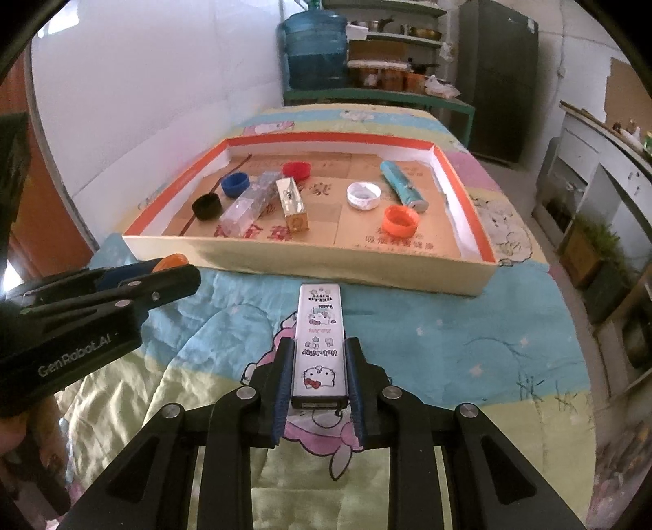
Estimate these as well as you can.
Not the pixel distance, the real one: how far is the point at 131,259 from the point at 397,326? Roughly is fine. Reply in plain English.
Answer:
My estimate is 10 inches.
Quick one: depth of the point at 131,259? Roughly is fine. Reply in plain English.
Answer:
It's about 8 inches away.
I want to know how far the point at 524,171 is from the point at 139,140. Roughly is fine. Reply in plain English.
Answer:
approx 100 inches
